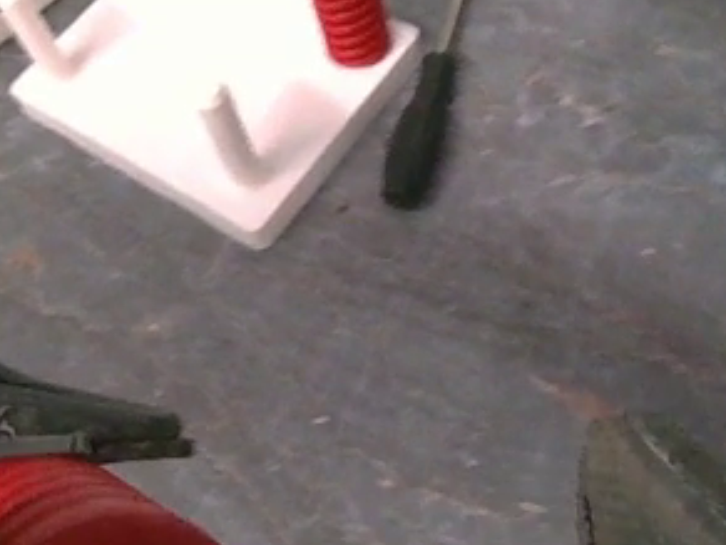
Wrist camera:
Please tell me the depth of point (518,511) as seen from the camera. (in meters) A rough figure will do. 0.33 meters, roughly.
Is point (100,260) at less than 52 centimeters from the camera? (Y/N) Y
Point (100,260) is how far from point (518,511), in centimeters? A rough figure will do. That's roughly 19 centimeters.
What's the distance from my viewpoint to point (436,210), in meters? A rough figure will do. Depth: 0.39 meters.
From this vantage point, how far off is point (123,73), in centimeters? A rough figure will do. Somewhere near 43 centimeters.
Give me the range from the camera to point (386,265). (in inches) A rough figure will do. 15 inches or so.
